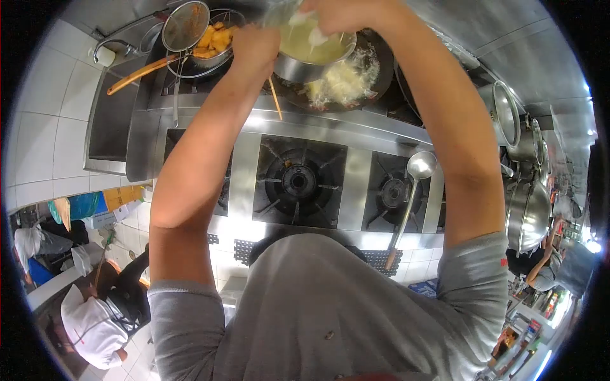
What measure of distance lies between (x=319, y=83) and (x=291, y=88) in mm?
78

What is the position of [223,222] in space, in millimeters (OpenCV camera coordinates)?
(-643, 275, 1427)

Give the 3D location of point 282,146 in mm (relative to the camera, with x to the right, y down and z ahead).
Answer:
(-79, -141, 652)

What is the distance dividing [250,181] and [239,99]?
0.460 meters

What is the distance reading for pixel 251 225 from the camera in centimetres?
149.7

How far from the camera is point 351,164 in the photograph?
2.255 ft

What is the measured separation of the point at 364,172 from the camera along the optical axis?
2.273ft

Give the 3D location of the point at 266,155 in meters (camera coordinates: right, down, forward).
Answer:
(-0.133, -0.111, 0.650)

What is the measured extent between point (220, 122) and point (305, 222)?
20.76 inches

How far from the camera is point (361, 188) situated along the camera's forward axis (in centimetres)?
69.9

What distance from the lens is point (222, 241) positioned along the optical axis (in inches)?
58.00

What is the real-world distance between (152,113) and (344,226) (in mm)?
886

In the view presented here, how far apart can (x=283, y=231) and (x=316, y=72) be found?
533 millimetres

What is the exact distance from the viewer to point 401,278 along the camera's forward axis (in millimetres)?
1693

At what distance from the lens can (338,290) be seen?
0.241m

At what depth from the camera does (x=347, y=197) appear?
698mm

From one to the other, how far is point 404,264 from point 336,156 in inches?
62.65

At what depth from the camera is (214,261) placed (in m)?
1.494
